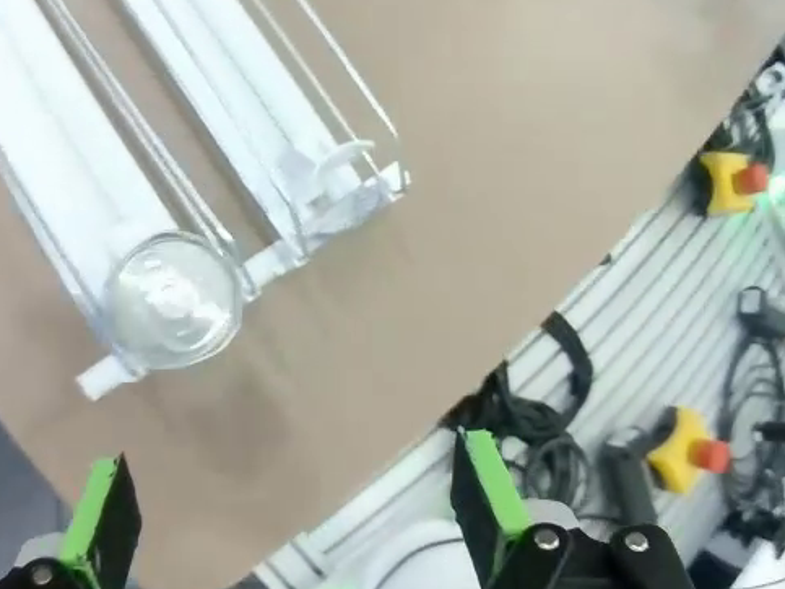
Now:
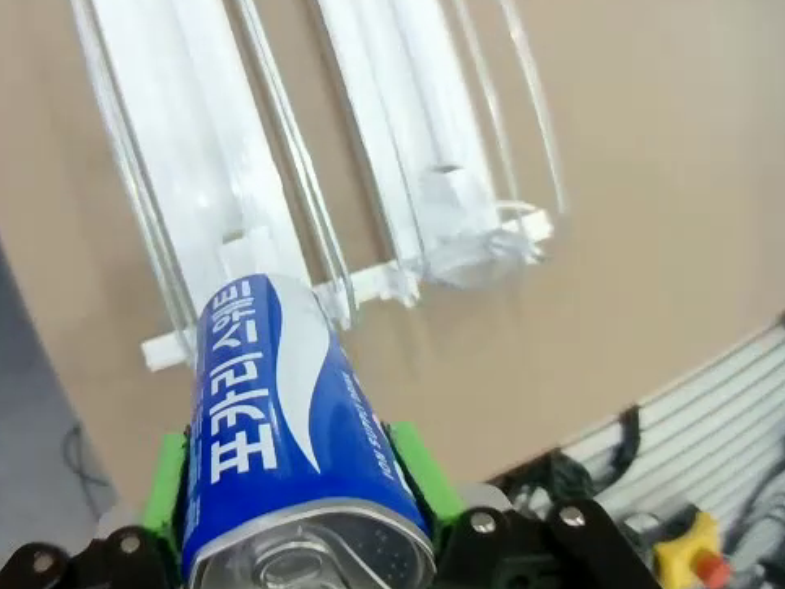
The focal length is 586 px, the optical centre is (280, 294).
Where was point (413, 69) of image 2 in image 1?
[245, 72]
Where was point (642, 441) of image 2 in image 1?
[594, 364]
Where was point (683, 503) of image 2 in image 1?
[660, 408]
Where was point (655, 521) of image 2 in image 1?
[638, 432]
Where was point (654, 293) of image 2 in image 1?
[531, 202]
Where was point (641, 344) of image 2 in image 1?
[537, 251]
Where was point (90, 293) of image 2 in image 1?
[19, 343]
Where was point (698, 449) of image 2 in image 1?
[651, 354]
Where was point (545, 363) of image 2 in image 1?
[451, 293]
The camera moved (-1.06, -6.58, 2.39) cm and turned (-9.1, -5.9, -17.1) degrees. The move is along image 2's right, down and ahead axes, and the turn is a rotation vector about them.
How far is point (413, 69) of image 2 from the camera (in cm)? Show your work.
Same point in image 1: (245, 72)
Lens distortion: too large to triangulate
Estimated depth ≈ 30.2 cm
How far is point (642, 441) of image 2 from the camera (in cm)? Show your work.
Same point in image 1: (594, 364)
Lens distortion: too large to triangulate
Estimated depth ≈ 53.9 cm
